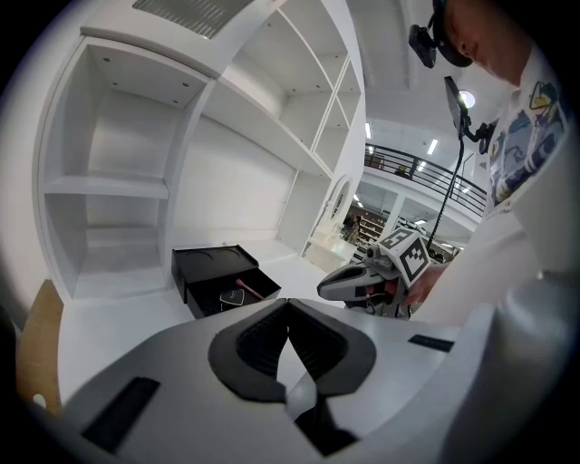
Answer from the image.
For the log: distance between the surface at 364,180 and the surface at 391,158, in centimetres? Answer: 123.2 cm
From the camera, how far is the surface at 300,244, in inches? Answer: 33.7 in
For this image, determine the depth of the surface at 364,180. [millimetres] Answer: 3721 mm
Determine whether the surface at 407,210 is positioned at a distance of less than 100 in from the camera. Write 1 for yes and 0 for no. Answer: 0
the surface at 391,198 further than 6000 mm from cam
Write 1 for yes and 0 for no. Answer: 0
